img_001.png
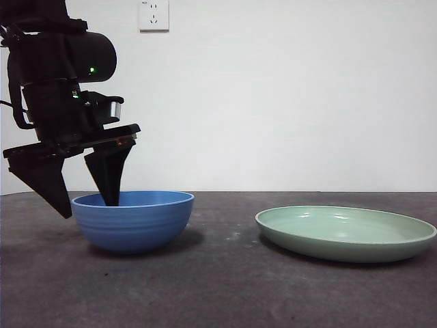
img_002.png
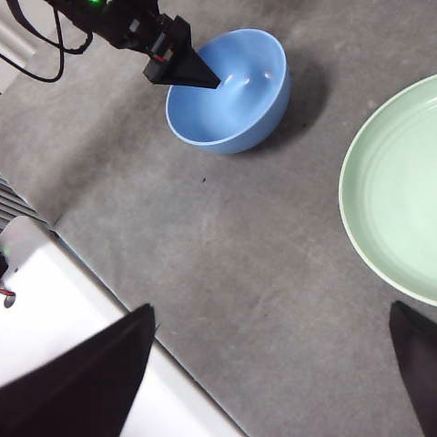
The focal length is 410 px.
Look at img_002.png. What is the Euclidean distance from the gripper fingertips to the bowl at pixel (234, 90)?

379 millimeters

